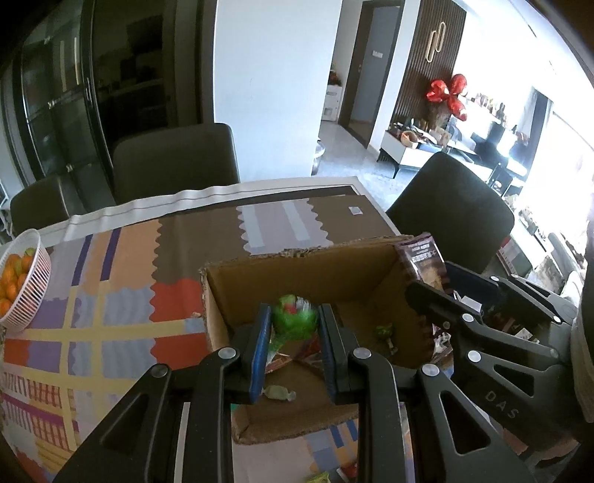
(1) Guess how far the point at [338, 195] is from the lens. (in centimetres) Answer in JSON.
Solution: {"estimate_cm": 53.8}
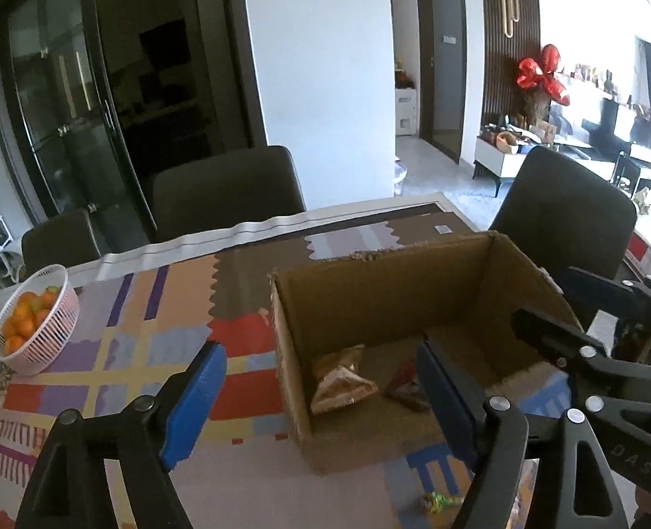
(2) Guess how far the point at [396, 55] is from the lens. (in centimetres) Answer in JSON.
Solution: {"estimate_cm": 308.7}
